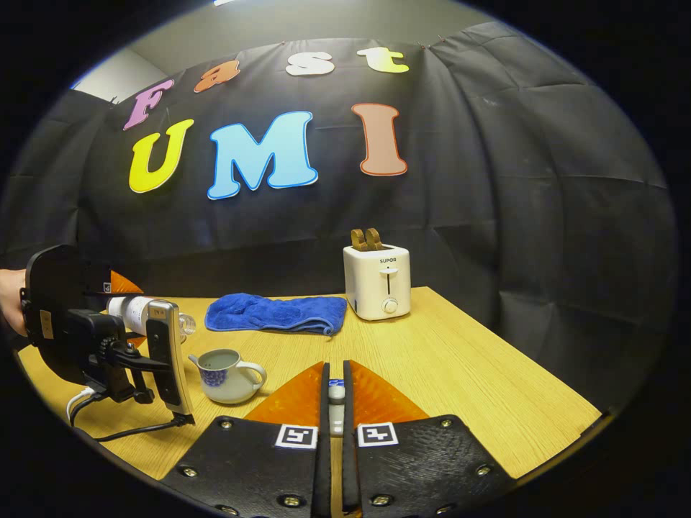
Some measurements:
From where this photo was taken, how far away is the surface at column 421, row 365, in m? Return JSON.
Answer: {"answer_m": 0.288}
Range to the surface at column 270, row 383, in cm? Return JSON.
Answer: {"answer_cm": 26.9}
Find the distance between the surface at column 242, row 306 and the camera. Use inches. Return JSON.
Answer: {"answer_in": 20.7}
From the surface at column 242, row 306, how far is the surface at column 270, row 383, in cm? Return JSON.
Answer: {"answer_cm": 30.8}
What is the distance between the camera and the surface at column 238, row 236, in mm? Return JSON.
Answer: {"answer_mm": 651}
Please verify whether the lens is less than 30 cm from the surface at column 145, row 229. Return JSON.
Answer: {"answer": false}
